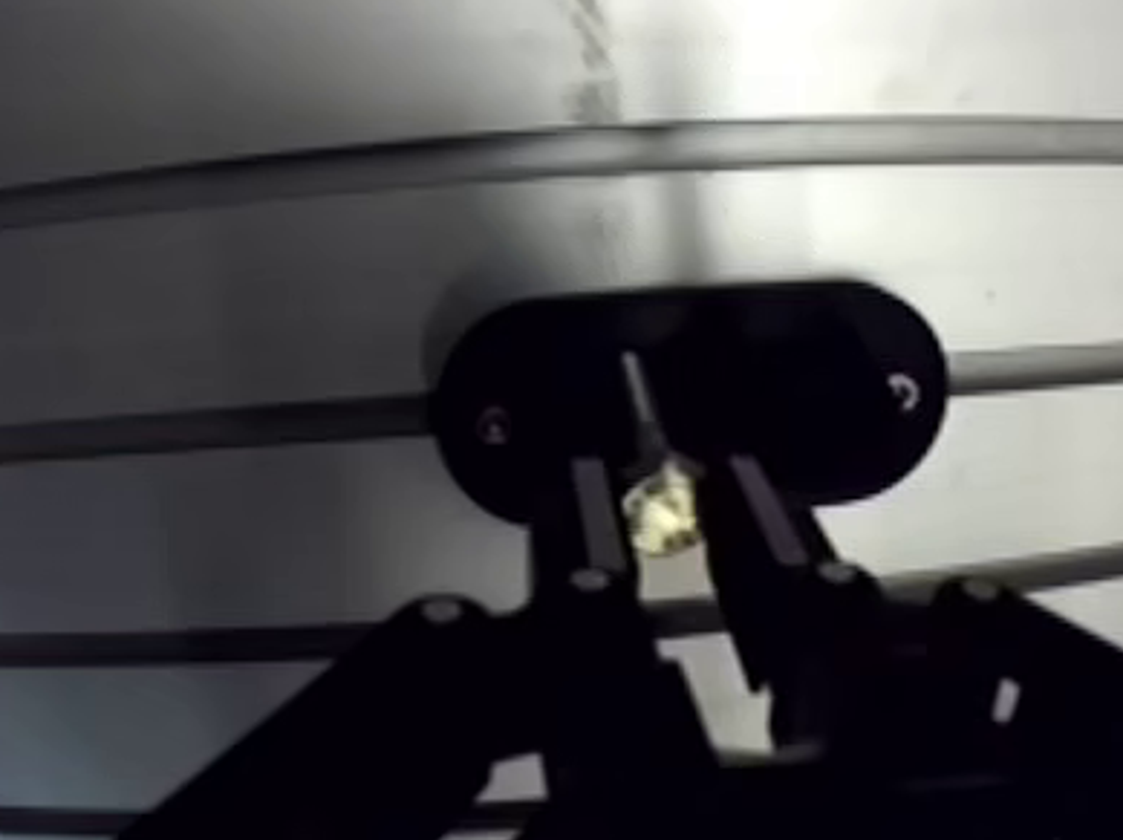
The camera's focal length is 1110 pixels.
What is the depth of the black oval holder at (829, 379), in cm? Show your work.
Physical size ~ 10.6 cm
Edge pixels: (425, 415), (950, 385)
Apparent size = sqrt((950 - 425)**2 + (415 - 385)**2) = 526 px
Distance = focal length * physical size / apparent size = 1110 * 10.6 / 526 = 22.4 cm
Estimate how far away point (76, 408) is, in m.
0.221
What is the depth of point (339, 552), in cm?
23.0
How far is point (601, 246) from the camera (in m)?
0.213
